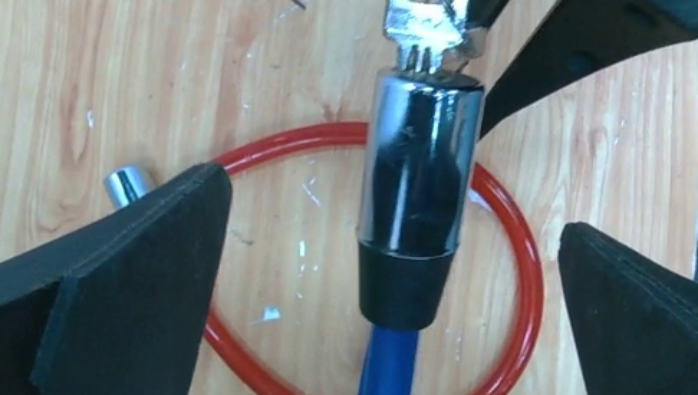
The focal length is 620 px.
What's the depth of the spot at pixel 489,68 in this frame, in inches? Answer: 13.2
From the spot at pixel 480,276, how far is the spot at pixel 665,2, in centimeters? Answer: 24.6
